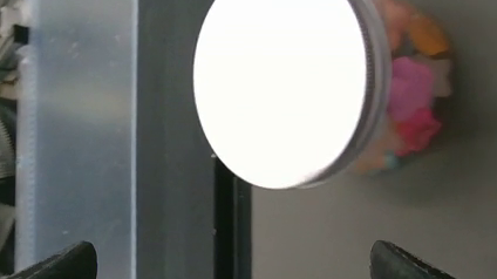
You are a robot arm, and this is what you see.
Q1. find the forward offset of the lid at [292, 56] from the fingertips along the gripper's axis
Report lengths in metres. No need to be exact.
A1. 0.06 metres

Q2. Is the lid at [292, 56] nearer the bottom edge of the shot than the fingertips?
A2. no

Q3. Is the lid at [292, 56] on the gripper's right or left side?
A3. right

